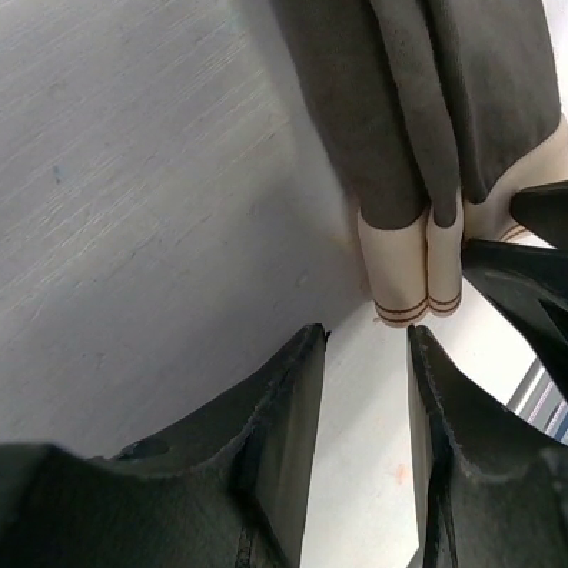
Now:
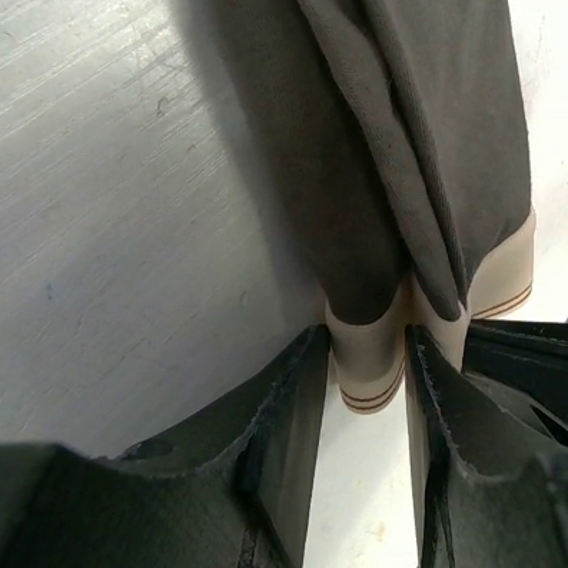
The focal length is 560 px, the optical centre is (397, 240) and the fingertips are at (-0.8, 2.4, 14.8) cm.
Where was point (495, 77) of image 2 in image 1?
out of view
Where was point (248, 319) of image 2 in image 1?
[263, 229]
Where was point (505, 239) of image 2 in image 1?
[540, 143]
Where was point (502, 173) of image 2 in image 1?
[532, 74]
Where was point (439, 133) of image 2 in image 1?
[464, 28]
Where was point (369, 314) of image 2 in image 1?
[399, 220]
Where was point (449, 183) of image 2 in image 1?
[472, 80]
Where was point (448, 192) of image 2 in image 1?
[469, 88]
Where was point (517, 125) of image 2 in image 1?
[542, 28]
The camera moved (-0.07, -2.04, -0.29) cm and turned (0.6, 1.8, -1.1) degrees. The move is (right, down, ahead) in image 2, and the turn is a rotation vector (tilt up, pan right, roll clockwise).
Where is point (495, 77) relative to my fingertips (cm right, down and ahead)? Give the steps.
Same point in image 1: out of view, so can't triangulate
Depth: about 15.0 cm
Right of the camera = (x - centre x) * depth / focal length = (495 - 397) * 15.0 / 560 = 2.6 cm
Down from the camera = (y - centre y) * depth / focal length = (77 - 240) * 15.0 / 560 = -4.4 cm
From the fingertips = (right, down, depth) - fingertips = (2.6, -4.4, 15.0) - (-0.8, 2.4, 14.8) = (3.4, -6.8, 0.2) cm
Is that point where the fingertips would close? no
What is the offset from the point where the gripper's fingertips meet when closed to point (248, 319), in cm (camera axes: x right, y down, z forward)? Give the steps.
Same point in image 1: (263, 229)
Lens distortion: small
Corrected for the turn = (263, 229) rotated by (-0.6, -1.8, 1.1) degrees = (244, 232)
Disparity in y = 232 - 319 = -87 px
Pixels from centre = 232 - 240 = -8 px
Depth = (focal length * move down - pixels from centre * move ahead) / disparity = (560 * (-2.04) - (-8) * (-0.29)) / (-87) = (-1142.4 - 2.32) / (-87) = -1144.72 / (-87) = 13.2 cm
Right of the camera = (x - centre x) * depth / focal length = (248 - 397) * 13.2 / 560 = -3.5 cm
Down from the camera = (y - centre y) * depth / focal length = (319 - 240) * 13.2 / 560 = 1.9 cm
From the fingertips = (right, down, depth) - fingertips = (-3.5, 1.9, 13.2) - (-0.8, 2.4, 14.8) = (-2.7, -0.5, -1.6) cm
Is that point where the fingertips would close? maybe
